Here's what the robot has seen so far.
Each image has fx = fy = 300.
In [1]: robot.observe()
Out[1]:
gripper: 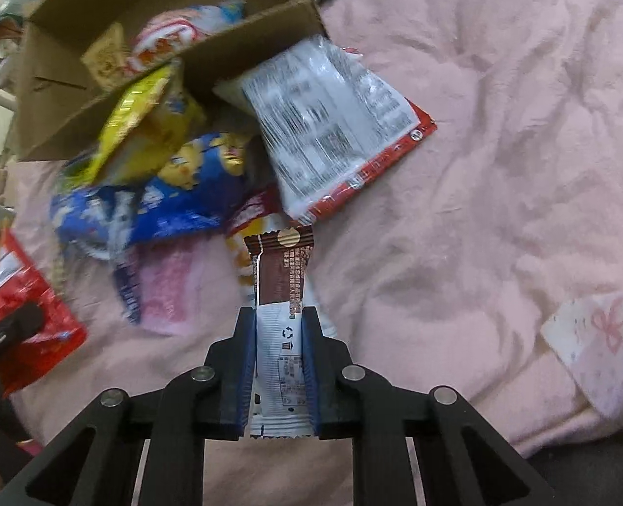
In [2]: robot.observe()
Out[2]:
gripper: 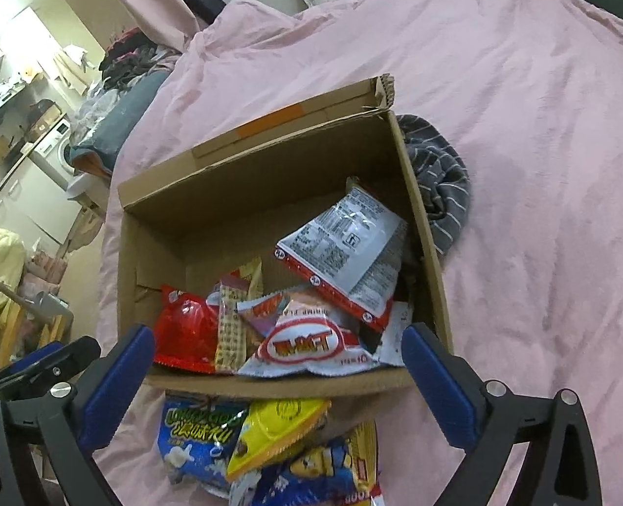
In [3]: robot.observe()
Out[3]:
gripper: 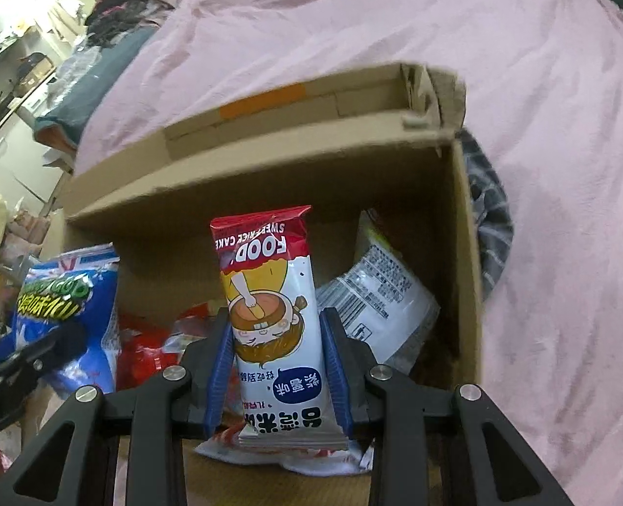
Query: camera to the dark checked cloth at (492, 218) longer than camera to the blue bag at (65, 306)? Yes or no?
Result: Yes
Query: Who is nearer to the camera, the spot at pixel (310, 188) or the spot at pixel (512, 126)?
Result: The spot at pixel (310, 188)
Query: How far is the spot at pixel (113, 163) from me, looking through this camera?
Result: Around 24.3 cm
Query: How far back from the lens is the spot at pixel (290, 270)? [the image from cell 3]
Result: Around 10.8 cm
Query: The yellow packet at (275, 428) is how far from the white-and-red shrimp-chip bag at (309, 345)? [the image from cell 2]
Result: Around 6.5 cm
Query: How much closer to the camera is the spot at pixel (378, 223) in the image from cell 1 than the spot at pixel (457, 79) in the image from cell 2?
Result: 23.1 cm
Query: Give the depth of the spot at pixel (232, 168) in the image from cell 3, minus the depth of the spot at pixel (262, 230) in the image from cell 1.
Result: -3.0 cm
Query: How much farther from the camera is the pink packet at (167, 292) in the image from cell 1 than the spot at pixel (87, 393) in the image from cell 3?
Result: 12.8 cm
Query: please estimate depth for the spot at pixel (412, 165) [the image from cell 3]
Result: Around 13.4 cm
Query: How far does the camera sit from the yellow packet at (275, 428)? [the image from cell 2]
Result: Around 17.1 cm
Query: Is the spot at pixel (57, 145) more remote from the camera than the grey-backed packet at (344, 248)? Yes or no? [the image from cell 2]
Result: Yes
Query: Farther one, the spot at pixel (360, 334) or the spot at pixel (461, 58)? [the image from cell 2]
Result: The spot at pixel (461, 58)
